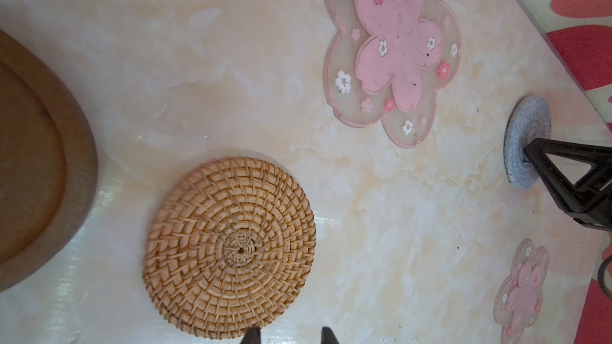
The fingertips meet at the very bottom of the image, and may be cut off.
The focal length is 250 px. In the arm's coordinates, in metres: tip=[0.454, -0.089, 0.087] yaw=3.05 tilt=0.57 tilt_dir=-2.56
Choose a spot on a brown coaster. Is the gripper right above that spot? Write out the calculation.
Brown coaster: at (17, 148)
Going straight down, the gripper lands at: (237, 271)
Gap right in the image ~ -0.091 m
Gap up in the image ~ 0.069 m
Image right, in the arm's axes = (cos(yaw), sin(yaw)) = (cos(3.05), sin(3.05)) = (-0.996, 0.091)
Image up, in the arm's axes = (-sin(yaw), cos(yaw)) = (-0.091, -0.996)
Move = gap right * image right + gap up * image up = -0.091 * (-0.996, 0.091) + 0.069 * (-0.091, -0.996) = (0.084, -0.077) m
Target = tip + move = (0.454, -0.089) + (0.084, -0.077) = (0.538, -0.166) m
Length of the move = sqrt(0.084**2 + (-0.077)**2) = 0.114 m
Lined up (within 0.02 m)? 0.114 >= 0.02, so no
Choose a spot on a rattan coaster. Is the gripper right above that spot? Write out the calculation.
Rattan coaster: at (232, 236)
Going straight down, the gripper lands at: (237, 271)
Gap right in the image ~ -0.003 m
Gap up in the image ~ 0.022 m
Image right, in the arm's axes = (cos(yaw), sin(yaw)) = (cos(3.05), sin(3.05)) = (-0.996, 0.091)
Image up, in the arm's axes = (-sin(yaw), cos(yaw)) = (-0.091, -0.996)
Move = gap right * image right + gap up * image up = -0.003 * (-0.996, 0.091) + 0.022 * (-0.091, -0.996) = (0.001, -0.022) m
Target = tip + move = (0.454, -0.089) + (0.001, -0.022) = (0.455, -0.111) m
Length of the move = sqrt(0.001**2 + (-0.022)**2) = 0.022 m
Lined up (within 0.02 m)? 0.022 >= 0.02, so no
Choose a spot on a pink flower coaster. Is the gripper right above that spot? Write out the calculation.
Pink flower coaster: at (517, 302)
Going straight down, the gripper lands at: (237, 271)
Gap right in the image ~ 0.413 m
Gap up in the image ~ -0.125 m
Image right, in the arm's axes = (cos(yaw), sin(yaw)) = (cos(3.05), sin(3.05)) = (-0.996, 0.091)
Image up, in the arm's axes = (-sin(yaw), cos(yaw)) = (-0.091, -0.996)
Move = gap right * image right + gap up * image up = 0.413 * (-0.996, 0.091) + (-0.125) * (-0.091, -0.996) = (-0.400, 0.162) m
Target = tip + move = (0.454, -0.089) + (-0.400, 0.162) = (0.054, 0.073) m
Length of the move = sqrt((-0.400)**2 + 0.162**2) = 0.432 m
Lined up (within 0.02 m)? 0.432 >= 0.02, so no
